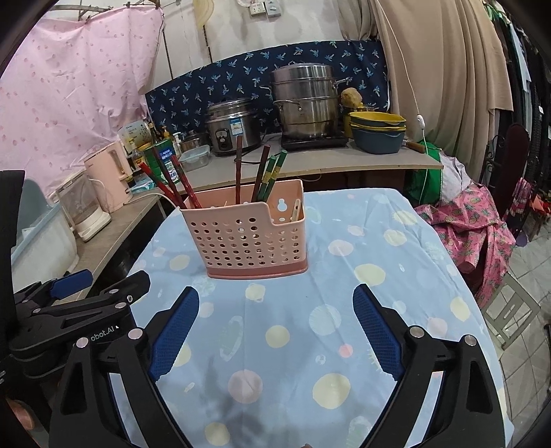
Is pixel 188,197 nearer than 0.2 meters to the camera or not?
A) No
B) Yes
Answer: A)
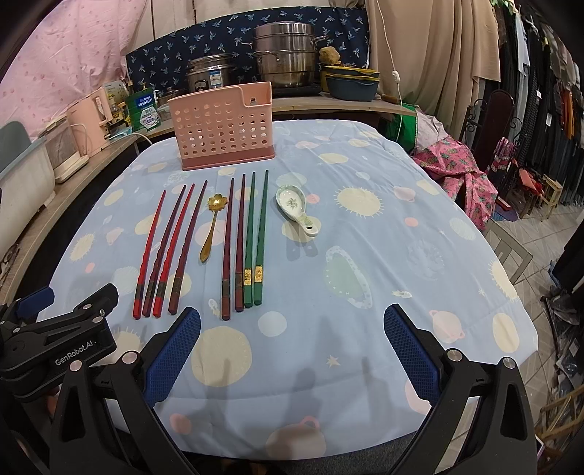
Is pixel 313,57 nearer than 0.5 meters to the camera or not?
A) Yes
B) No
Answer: B)
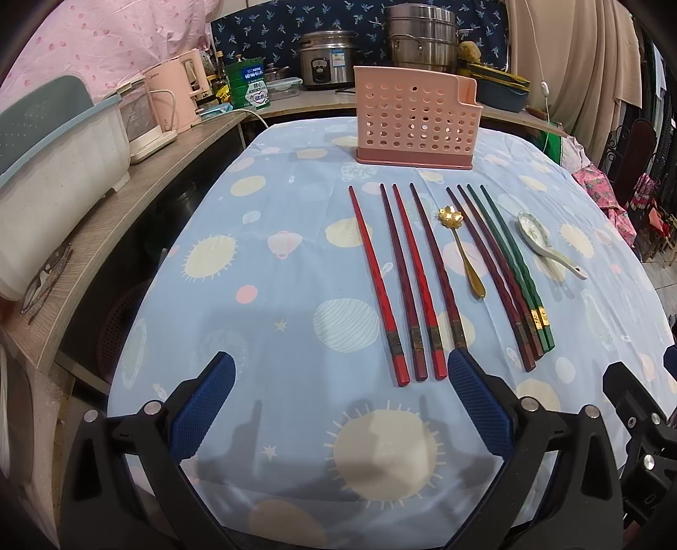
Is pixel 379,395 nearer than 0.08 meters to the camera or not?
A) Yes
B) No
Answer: B)
